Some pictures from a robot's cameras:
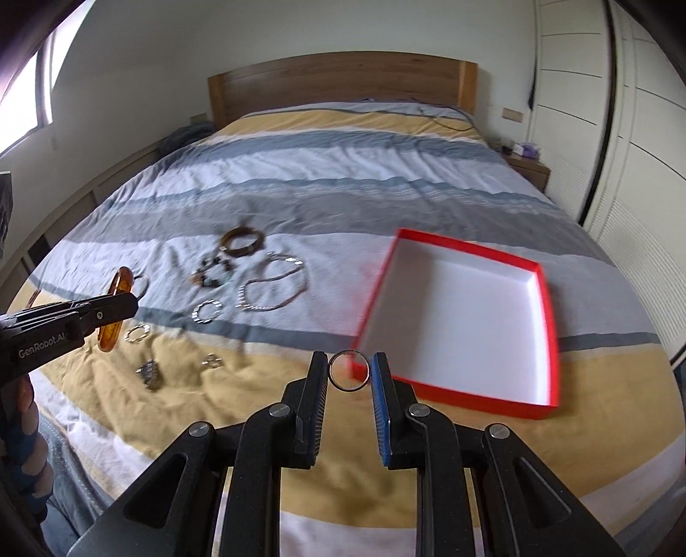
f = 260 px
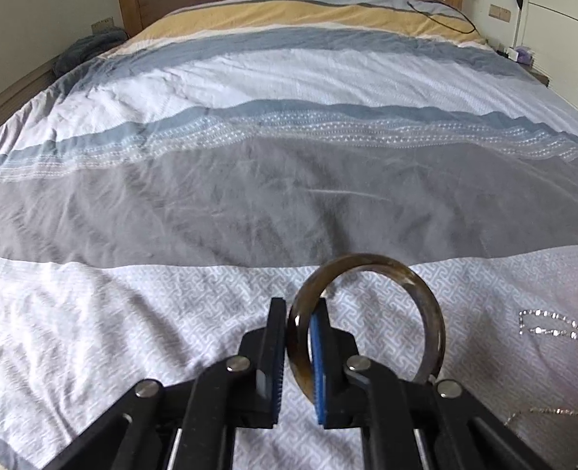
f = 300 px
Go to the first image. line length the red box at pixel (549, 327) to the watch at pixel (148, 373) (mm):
455
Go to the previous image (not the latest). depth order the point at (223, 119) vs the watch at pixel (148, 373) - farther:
point at (223, 119)
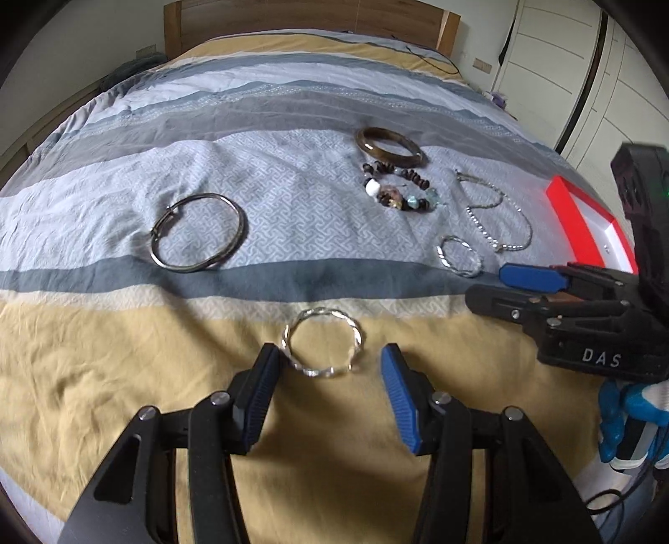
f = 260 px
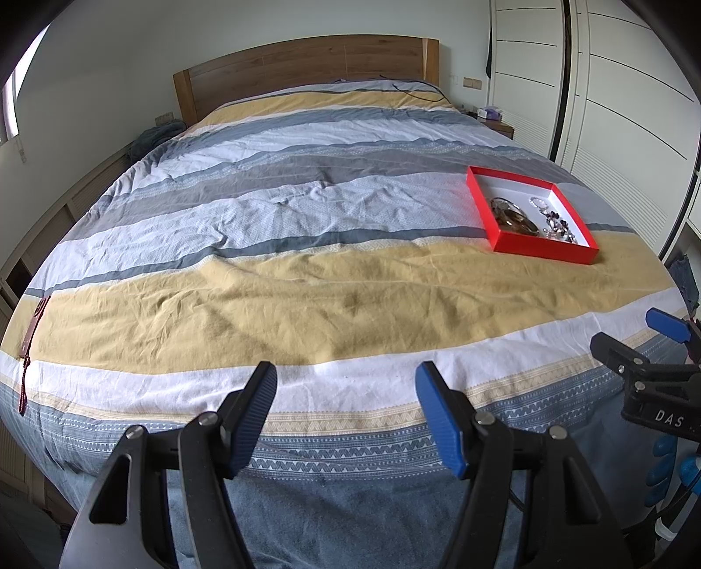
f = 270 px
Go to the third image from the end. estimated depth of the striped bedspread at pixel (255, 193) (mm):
244
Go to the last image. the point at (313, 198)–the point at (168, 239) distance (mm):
269
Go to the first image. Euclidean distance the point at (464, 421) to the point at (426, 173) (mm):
606
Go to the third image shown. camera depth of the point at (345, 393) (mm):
107
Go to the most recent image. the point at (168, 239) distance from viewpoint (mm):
392
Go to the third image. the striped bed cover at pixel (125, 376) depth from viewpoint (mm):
96
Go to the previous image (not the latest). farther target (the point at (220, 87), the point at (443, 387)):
point at (220, 87)
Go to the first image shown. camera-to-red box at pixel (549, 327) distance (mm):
225
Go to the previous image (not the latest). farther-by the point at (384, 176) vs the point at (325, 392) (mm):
105
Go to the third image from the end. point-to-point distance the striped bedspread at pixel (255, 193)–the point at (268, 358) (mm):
175
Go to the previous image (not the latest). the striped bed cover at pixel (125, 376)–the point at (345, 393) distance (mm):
115
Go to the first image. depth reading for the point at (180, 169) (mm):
879
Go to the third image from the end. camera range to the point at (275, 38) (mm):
694
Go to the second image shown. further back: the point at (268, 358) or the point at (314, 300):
point at (314, 300)
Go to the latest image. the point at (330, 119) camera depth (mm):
921
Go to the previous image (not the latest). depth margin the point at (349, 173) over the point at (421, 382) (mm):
120
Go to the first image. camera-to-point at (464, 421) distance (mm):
202
